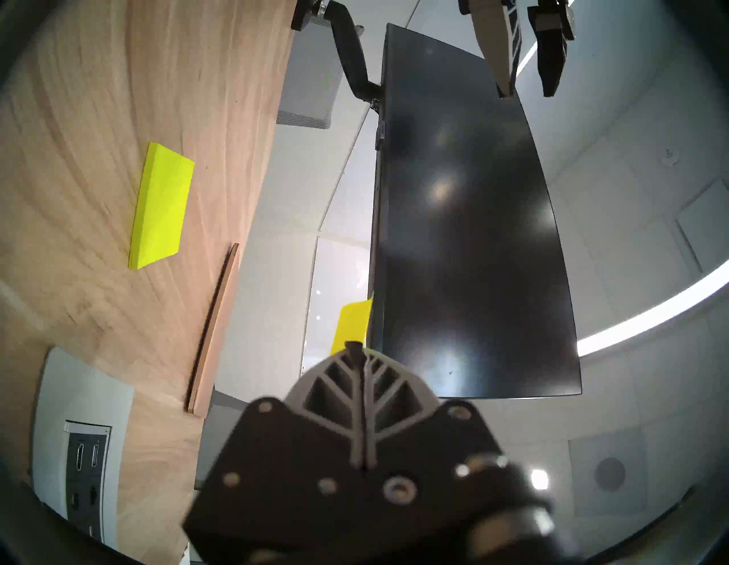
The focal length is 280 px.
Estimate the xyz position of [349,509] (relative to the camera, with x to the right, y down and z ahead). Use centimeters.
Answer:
(-0.2, 4.1, 4.3)

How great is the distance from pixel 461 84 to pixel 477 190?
11.79 inches

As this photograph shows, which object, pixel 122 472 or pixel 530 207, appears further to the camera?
pixel 530 207

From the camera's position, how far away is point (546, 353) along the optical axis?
389 millimetres

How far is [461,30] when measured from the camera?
4.803ft

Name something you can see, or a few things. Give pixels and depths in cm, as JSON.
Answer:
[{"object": "sticky note", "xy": [351, 323], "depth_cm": 15.7}]

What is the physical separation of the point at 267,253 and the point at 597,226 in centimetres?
290.7

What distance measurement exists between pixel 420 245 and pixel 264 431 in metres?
0.356

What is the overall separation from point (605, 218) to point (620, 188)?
25.6 cm

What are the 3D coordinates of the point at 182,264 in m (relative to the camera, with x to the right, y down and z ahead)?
(-0.174, -0.011, 0.258)

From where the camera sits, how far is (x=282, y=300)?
2.652m

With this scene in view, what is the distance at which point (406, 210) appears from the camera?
40.7 centimetres

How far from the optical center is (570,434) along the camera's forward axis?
67.39 inches

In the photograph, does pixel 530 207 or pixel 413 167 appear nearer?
pixel 413 167

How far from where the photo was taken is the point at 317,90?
106.5 centimetres

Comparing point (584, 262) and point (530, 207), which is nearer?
point (530, 207)

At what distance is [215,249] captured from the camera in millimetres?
390

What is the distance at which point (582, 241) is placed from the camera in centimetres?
199.8
